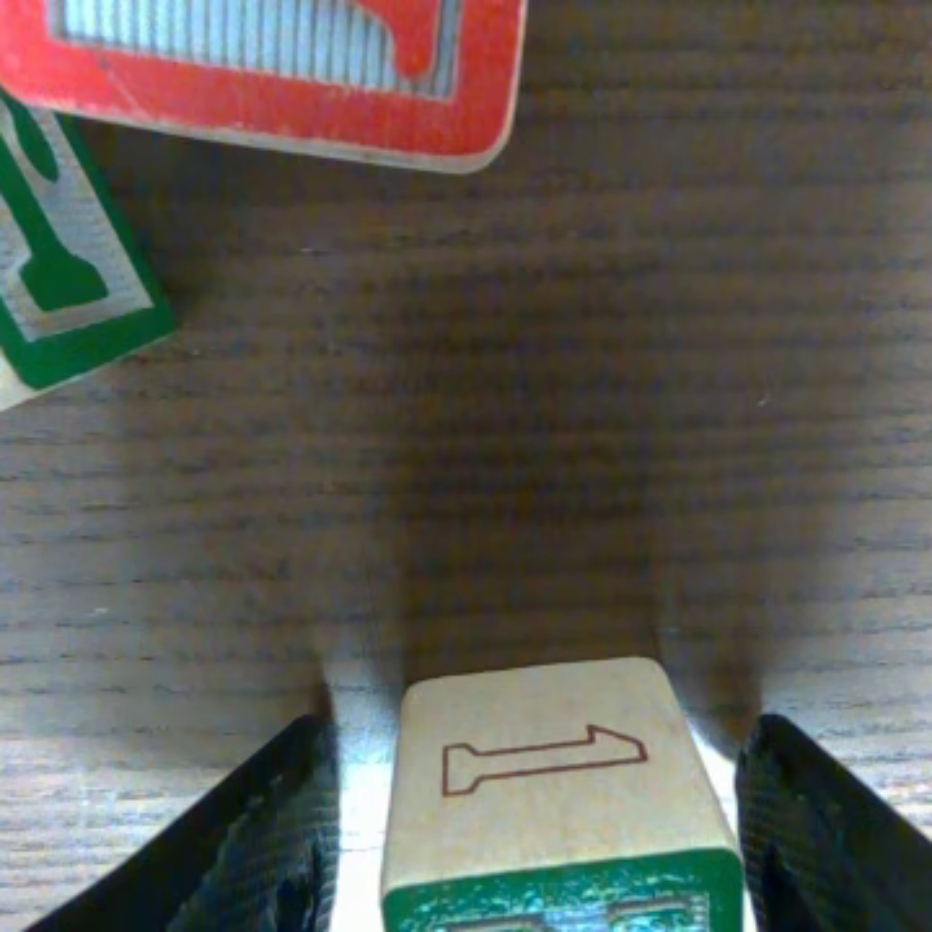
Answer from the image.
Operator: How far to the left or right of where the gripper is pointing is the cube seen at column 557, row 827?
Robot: 0.3 cm right.
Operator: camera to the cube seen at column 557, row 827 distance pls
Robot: 6.9 cm.
